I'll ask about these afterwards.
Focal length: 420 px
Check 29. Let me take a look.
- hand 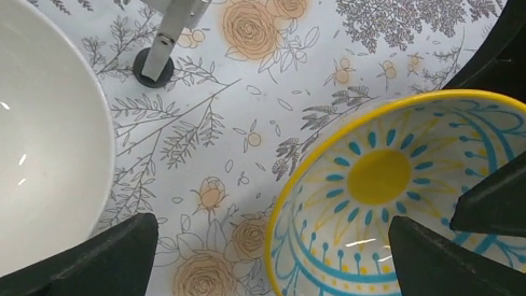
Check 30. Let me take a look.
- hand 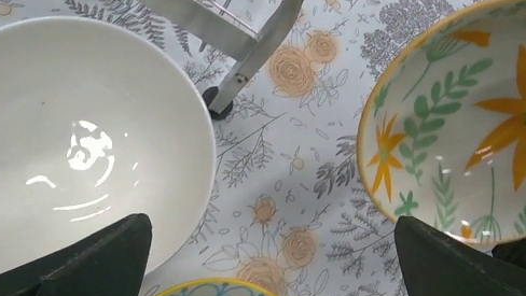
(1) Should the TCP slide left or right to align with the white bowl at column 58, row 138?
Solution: left
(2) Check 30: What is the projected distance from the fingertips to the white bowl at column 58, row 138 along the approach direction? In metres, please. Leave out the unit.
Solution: 0.078
